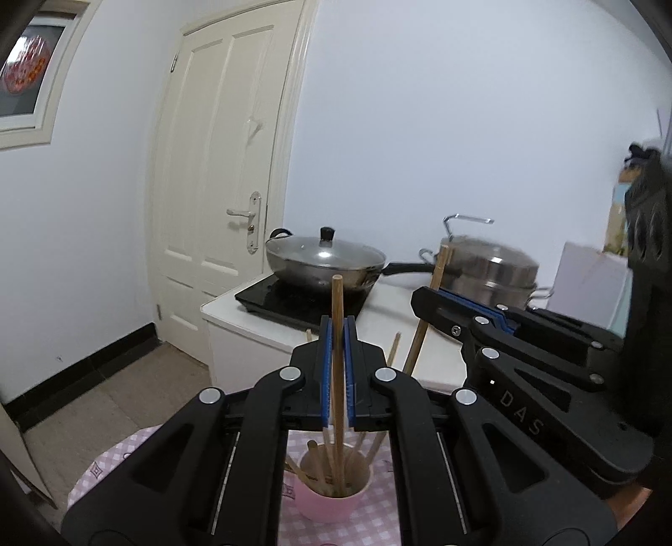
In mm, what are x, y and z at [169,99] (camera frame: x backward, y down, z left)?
(-1026, -903, 956)

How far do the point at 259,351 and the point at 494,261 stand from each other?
1.761 ft

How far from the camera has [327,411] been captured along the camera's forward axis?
6.9cm

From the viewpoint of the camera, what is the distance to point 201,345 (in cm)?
131.7

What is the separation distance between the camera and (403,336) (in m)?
0.578

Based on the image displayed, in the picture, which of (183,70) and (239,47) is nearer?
(239,47)

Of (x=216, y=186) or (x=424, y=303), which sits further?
(x=216, y=186)

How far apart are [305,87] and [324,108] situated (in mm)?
129

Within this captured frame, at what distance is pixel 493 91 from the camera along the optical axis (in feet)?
2.159

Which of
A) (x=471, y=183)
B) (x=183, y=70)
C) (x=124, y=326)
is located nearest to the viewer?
(x=471, y=183)

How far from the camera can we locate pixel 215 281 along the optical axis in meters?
1.160

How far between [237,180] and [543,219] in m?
1.212

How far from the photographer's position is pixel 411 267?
1.716 ft

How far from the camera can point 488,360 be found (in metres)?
0.073

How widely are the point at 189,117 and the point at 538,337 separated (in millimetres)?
1466

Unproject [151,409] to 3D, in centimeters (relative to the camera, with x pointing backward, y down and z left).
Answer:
(-88.4, 75.2, 93.8)

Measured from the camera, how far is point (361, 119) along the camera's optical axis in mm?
818

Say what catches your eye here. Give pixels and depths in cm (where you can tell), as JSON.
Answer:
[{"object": "pink cup", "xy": [332, 502]}, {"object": "lidded wok", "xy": [326, 260]}, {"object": "pink checked tablecloth", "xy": [105, 465]}, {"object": "black cooktop", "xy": [269, 297], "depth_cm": 59.1}, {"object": "steel steamer pot", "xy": [489, 269], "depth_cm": 48.7}, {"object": "white counter", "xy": [234, 313], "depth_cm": 57.0}]
